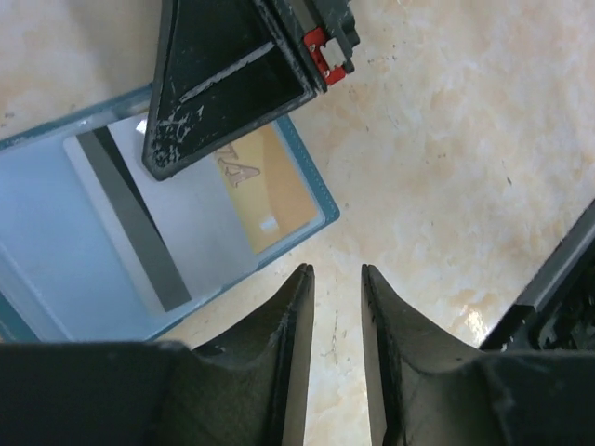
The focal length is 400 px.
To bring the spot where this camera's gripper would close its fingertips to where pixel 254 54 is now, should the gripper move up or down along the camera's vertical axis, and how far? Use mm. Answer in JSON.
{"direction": "up", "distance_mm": 83}

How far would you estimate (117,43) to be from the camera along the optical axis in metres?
0.190

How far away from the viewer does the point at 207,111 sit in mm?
168

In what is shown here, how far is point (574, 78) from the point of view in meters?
0.356

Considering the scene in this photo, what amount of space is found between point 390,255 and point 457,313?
7.8 cm

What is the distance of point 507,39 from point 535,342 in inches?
9.91

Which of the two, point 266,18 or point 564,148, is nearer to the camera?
point 266,18

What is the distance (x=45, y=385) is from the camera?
0.110 feet

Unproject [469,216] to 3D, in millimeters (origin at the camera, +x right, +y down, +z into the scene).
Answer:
(130, -4, 291)

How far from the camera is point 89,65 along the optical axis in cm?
18.5

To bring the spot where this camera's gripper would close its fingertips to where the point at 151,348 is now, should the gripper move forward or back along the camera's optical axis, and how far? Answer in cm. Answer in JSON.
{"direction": "back", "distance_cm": 11.3}

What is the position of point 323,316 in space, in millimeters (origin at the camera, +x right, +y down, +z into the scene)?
(15, 55, 236)

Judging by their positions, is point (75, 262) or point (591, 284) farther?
point (591, 284)

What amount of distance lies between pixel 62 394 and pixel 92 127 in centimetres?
17.0

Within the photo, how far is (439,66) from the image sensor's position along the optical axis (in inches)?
10.95

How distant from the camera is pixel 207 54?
0.515 feet

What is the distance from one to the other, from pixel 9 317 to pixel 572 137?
0.432m

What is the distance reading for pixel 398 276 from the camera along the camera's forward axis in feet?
0.855

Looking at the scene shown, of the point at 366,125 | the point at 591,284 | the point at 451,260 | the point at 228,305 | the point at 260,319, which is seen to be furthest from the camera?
the point at 591,284

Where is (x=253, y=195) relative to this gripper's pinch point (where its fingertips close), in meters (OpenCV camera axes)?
(-0.037, -0.033, 0.063)

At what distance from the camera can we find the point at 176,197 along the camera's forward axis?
7.54 inches

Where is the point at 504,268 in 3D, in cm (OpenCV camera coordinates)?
(16.7, 3.7, 30.9)

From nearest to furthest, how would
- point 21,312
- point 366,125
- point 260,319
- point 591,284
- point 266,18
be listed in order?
point 260,319, point 266,18, point 21,312, point 366,125, point 591,284

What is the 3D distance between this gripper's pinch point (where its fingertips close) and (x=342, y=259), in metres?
0.095

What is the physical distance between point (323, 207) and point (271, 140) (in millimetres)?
48

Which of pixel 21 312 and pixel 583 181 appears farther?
pixel 583 181

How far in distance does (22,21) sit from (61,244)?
0.093 meters
